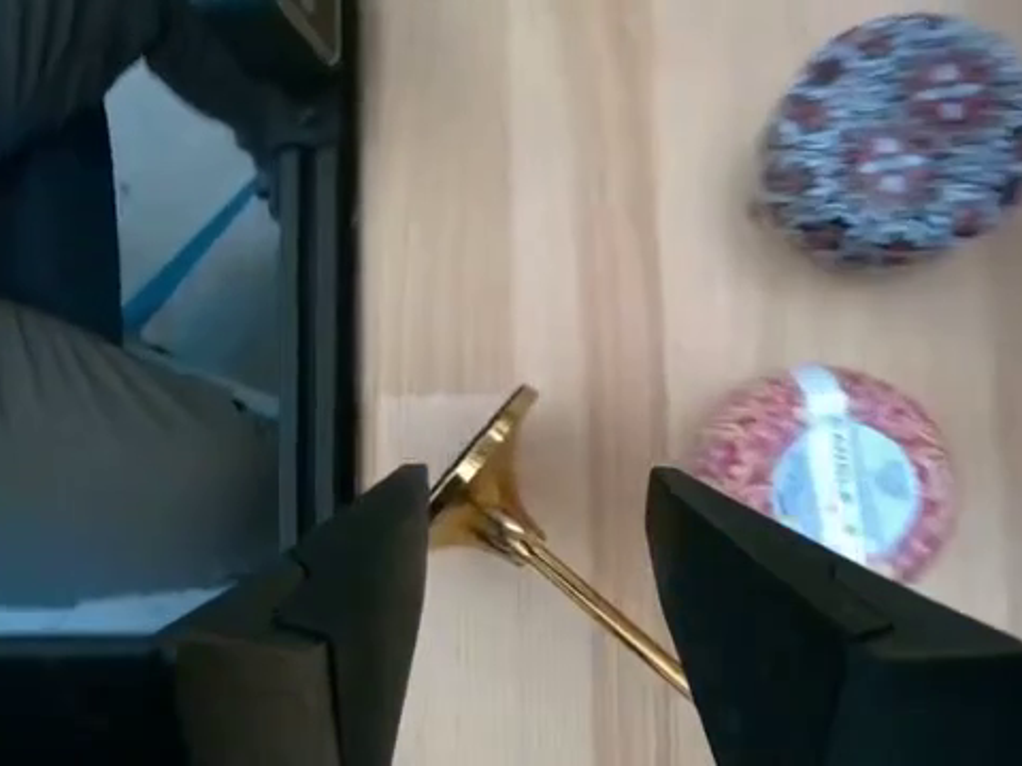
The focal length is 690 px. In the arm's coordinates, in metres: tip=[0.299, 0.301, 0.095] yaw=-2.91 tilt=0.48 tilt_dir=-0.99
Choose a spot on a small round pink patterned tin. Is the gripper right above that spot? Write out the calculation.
Small round pink patterned tin: at (901, 139)
Going straight down, the gripper lands at: (574, 470)
Gap right in the picture ≈ 0.081 m
Gap up in the picture ≈ 0.081 m
Picture right, in the arm's axes = (cos(yaw), sin(yaw)) = (cos(-2.91), sin(-2.91)) = (-0.973, -0.230)
Picture up, in the arm's axes = (-sin(yaw), cos(yaw)) = (0.230, -0.973)
Move = gap right · picture right + gap up · picture up = 0.081 · (-0.973, -0.230) + 0.081 · (0.230, -0.973) = (-0.060, -0.097) m
New position = tip + move = (0.299, 0.301) + (-0.060, -0.097) = (0.239, 0.204) m
Length of the move = √((-0.060)² + (-0.097)²) = 0.114 m
Lined up (within 0.02 m)? 0.114 ≥ 0.02, so no
